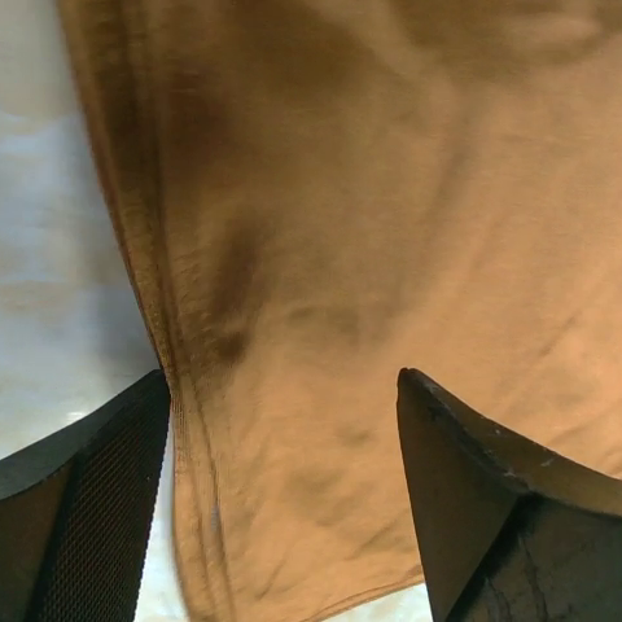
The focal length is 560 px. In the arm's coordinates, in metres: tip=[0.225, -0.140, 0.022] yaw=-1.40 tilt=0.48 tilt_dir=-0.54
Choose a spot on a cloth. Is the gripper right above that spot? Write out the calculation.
Cloth: pixel (481, 191)
Where the gripper would land: (267, 357)
Gap right in the image ~ 0.061 m
Gap up in the image ~ 0.043 m
Image right, in the arm's axes = (cos(yaw), sin(yaw)) = (cos(-1.40), sin(-1.40)) = (0.170, -0.985)
Image up, in the arm's axes = (-sin(yaw), cos(yaw)) = (0.985, 0.170)
Move = gap right * image right + gap up * image up = 0.061 * (0.170, -0.985) + 0.043 * (0.985, 0.170) = (0.053, -0.053) m
New position = tip + move = (0.225, -0.140) + (0.053, -0.053) = (0.278, -0.193) m
Length of the move = sqrt(0.053**2 + (-0.053)**2) = 0.075 m
Lined up (within 0.02 m)? 0.075 >= 0.02, so no
